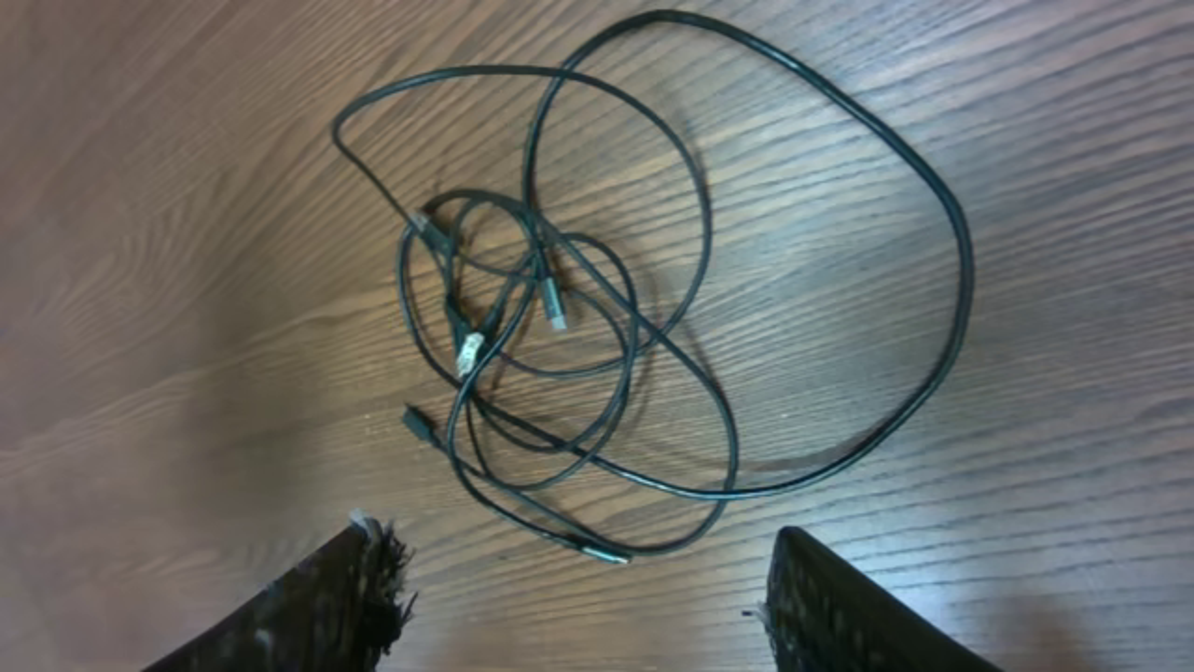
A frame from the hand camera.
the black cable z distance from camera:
14.3 inches
